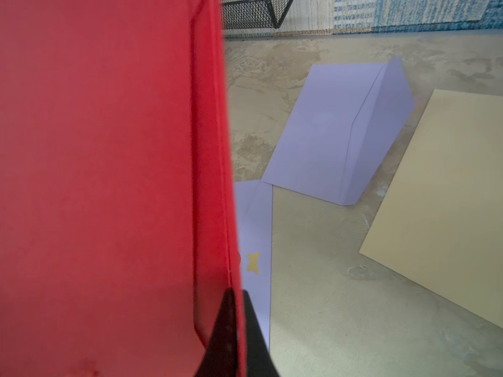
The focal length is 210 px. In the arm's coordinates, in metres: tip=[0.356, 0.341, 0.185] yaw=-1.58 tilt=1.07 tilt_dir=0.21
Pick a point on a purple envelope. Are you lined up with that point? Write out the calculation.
Purple envelope: at (354, 106)
Spot straight below the gripper: (292, 322)
Error right in the picture ≈ 0.125 m
Error up in the picture ≈ 0.248 m
Picture right, in the arm's axes = (cos(yaw), sin(yaw)) = (cos(-1.58), sin(-1.58)) = (-0.009, -1.000)
Picture up, in the arm's axes = (-sin(yaw), cos(yaw)) = (1.000, -0.009)
Move = error right × picture right + error up × picture up = 0.125 × (-0.009, -1.000) + 0.248 × (1.000, -0.009) = (0.247, -0.127) m
New position = tip + move = (0.356, 0.341) + (0.247, -0.127) = (0.603, 0.214) m
Distance to move = √(0.247² + (-0.127)²) = 0.278 m
Lined up (within 0.02 m)? 0.278 ≥ 0.02, so no
